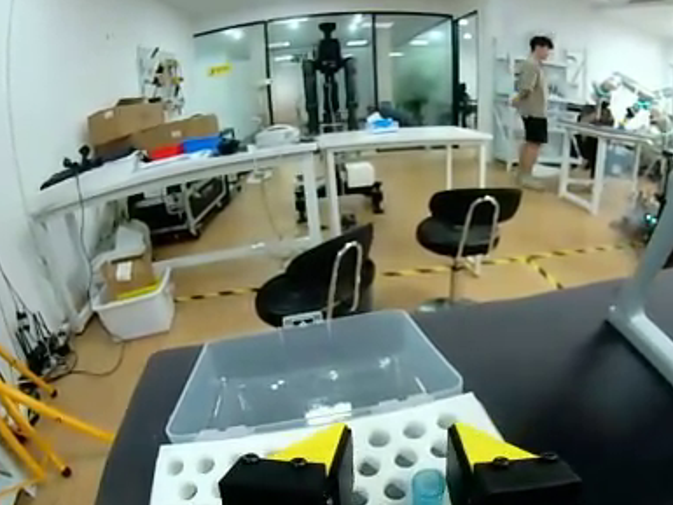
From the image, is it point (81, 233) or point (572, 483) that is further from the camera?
point (81, 233)

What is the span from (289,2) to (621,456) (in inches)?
238.95

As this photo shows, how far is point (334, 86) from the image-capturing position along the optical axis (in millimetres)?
2757

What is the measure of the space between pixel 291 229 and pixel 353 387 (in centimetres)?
262.3

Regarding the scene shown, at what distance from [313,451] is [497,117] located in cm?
493.7

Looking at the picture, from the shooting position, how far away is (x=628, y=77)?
1.94 m

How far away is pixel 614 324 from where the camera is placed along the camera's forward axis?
0.24 m

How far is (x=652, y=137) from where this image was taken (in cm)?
202.7

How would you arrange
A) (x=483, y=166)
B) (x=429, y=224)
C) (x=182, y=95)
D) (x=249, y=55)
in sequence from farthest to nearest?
1. (x=249, y=55)
2. (x=182, y=95)
3. (x=483, y=166)
4. (x=429, y=224)

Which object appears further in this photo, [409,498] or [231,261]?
[231,261]

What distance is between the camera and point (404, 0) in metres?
4.65

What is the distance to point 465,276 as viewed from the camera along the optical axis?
1874 millimetres

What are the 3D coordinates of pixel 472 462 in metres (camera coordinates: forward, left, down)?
(0.074, -0.031, 0.050)

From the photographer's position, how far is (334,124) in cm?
286.8

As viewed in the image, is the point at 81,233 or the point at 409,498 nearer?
the point at 409,498

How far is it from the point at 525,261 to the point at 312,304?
149.6cm

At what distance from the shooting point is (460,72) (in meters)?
5.21

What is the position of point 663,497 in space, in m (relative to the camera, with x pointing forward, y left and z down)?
(0.104, -0.166, 0.127)

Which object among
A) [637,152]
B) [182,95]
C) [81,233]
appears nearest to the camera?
[81,233]

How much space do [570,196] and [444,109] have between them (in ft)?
10.47

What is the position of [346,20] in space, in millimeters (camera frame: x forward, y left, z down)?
(4853, -12, -3536)

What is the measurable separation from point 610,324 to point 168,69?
4.90 metres

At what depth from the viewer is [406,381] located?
0.21 meters
